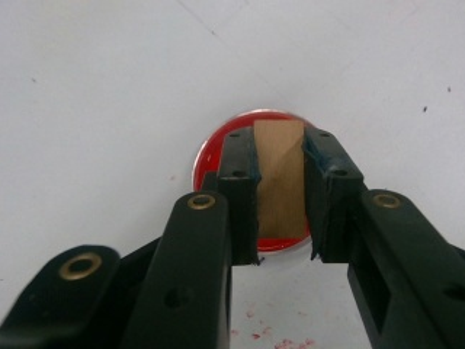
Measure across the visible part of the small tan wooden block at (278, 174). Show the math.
True span: about 3.9 cm
Opposite edges: (278, 121), (280, 237)
Span in pixels = sqrt((280 - 278)^2 + (237 - 121)^2) = 116 px
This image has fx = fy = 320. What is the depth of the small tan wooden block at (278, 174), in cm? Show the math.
Distance = focal length * true span / span in pixels = 320 * 3.9 / 116 = 10.8 cm
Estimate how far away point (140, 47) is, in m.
0.210
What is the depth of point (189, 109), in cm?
19.7
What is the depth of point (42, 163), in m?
0.204
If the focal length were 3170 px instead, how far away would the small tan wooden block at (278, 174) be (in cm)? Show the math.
Distance = focal length * true span / span in pixels = 3170 * 3.9 / 116 = 106.6 cm
